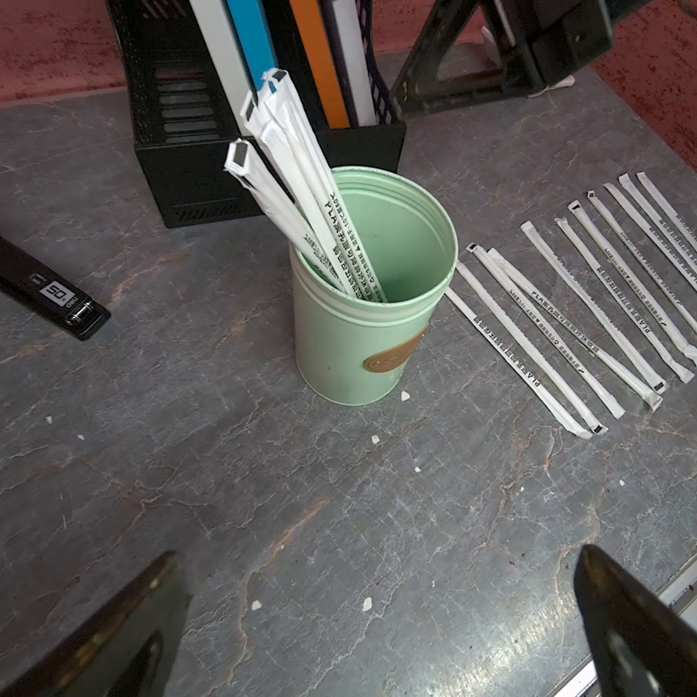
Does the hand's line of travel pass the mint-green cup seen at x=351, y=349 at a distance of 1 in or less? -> no
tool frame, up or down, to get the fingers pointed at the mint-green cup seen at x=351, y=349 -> Down.
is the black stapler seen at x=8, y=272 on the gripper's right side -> no
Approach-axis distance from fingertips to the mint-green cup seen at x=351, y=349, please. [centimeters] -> Approx. 17.0 cm.
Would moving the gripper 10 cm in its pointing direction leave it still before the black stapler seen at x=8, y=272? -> yes
